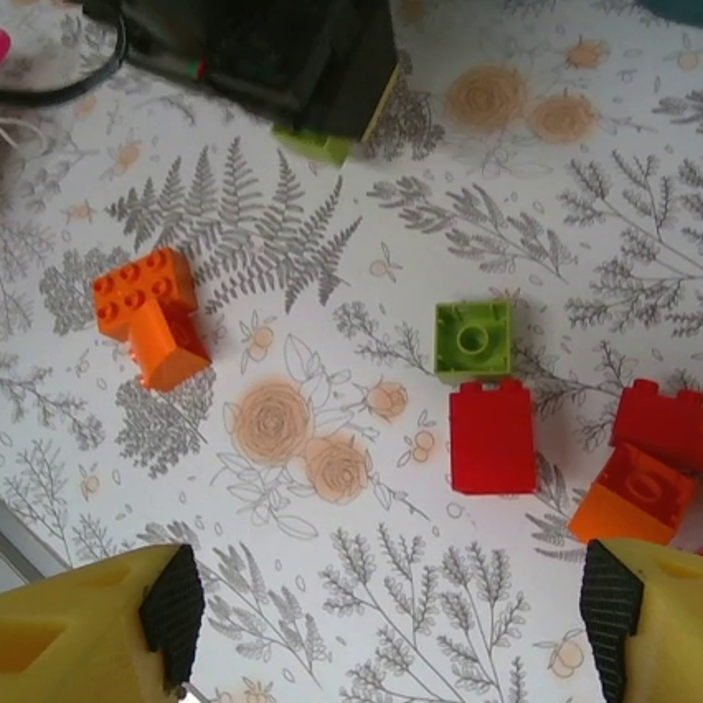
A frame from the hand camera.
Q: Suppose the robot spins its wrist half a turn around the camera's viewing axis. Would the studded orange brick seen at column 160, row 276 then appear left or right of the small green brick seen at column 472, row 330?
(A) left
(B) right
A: B
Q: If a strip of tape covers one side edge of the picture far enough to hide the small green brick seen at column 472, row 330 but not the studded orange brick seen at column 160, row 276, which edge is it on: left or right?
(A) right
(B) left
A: A
